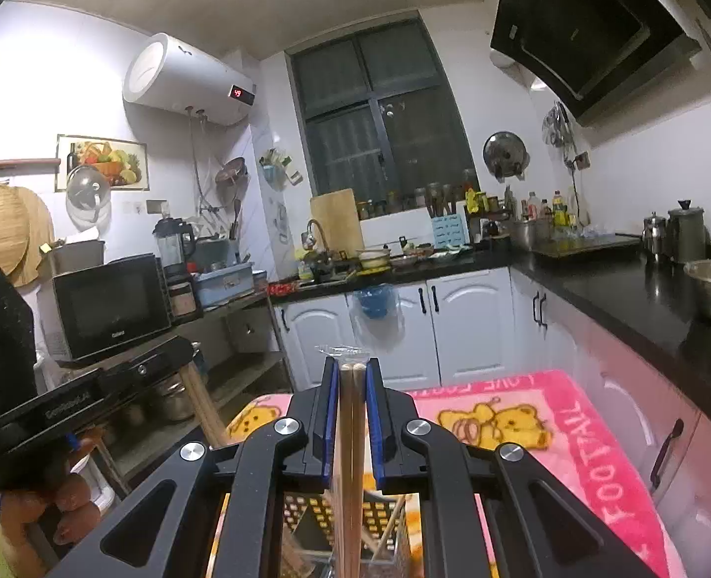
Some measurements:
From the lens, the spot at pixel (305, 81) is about 2.05 m away.
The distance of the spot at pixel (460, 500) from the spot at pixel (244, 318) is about 1.78 m.
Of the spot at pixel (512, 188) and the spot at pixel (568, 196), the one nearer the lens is the spot at pixel (568, 196).
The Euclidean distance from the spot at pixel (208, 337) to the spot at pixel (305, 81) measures 2.08 m.
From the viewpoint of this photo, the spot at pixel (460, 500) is 0.05 m away.
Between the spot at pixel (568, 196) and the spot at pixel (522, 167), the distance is 0.38 m.
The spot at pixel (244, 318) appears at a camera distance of 1.70 m.
